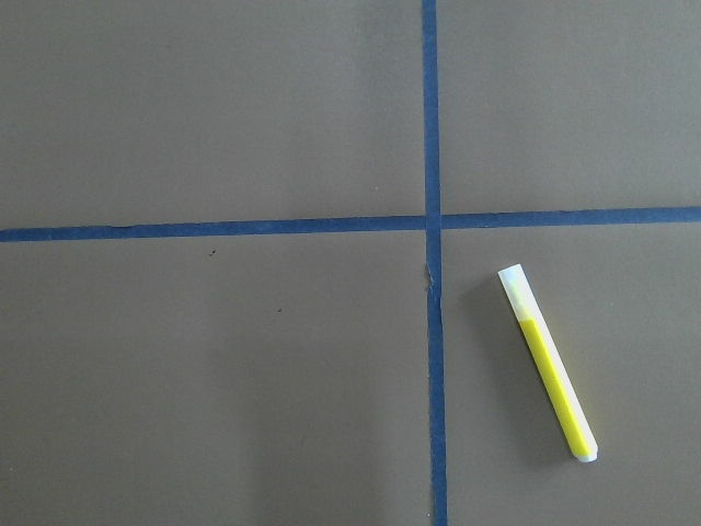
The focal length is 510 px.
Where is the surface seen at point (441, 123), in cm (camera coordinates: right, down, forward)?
(6.3, -9.7, 35.4)

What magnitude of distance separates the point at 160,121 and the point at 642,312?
14.34 inches

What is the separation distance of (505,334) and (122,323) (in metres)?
0.274

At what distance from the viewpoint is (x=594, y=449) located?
321 millimetres

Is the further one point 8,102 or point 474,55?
point 8,102

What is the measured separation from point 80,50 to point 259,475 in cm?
34.5

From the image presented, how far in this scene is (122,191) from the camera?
37.8cm

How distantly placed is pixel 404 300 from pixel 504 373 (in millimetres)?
82

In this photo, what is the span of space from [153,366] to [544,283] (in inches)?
11.09

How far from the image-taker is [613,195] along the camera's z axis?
0.339 meters

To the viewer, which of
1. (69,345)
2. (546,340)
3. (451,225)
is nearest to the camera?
(546,340)

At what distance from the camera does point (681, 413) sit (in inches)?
12.85

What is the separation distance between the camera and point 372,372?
350 mm

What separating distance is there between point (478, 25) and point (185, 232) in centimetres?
25.6

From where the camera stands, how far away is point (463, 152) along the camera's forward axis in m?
0.352

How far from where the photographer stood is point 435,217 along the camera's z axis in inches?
13.81

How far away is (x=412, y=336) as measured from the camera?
348mm

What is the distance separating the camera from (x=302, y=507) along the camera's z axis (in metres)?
0.350

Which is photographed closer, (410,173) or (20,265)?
(410,173)

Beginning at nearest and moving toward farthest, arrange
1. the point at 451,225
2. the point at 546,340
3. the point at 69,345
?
the point at 546,340 → the point at 451,225 → the point at 69,345

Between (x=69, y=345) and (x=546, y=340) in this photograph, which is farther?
(x=69, y=345)

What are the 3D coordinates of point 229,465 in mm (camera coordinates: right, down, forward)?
(-86, 144, 357)

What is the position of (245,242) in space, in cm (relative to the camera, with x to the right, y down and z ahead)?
(-7.6, -1.3, 36.5)
